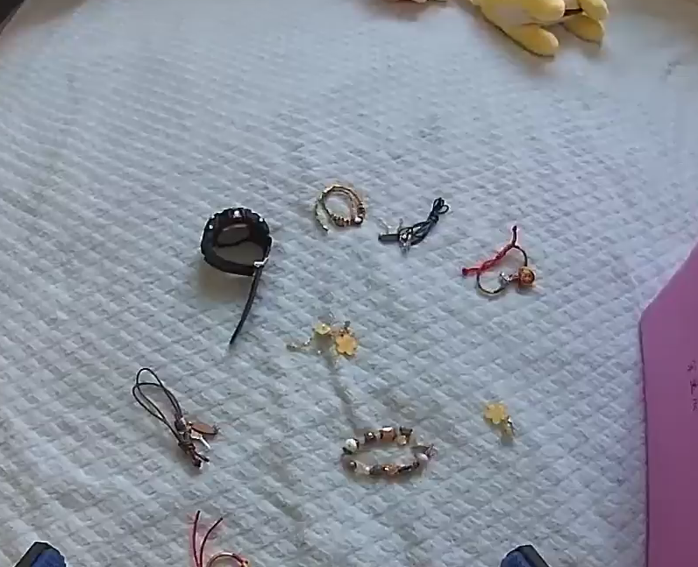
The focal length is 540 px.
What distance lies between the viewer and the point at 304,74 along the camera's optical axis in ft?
2.27

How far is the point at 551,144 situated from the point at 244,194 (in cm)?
40.4

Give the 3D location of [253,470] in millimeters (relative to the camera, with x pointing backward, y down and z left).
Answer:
(-429, 157, 80)

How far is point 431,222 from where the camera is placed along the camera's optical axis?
578 mm

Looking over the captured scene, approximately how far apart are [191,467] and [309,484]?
10.3 cm

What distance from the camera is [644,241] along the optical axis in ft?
2.01

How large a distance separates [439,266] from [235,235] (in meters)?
0.21

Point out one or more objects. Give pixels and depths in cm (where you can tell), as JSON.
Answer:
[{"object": "black watch", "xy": [236, 243], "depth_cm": 54.8}, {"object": "beaded bracelet", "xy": [383, 450]}]

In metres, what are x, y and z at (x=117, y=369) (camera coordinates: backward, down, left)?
(-0.466, 0.075, 0.216)

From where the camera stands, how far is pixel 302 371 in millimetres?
482

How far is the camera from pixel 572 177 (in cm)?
64.5

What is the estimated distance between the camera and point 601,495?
445 mm

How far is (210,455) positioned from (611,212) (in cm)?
55.0

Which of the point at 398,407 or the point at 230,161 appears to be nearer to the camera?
the point at 398,407

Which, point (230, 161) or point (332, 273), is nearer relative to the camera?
point (332, 273)

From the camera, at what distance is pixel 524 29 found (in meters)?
0.77

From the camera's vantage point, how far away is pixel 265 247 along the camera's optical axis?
542mm

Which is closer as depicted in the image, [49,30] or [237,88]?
[237,88]
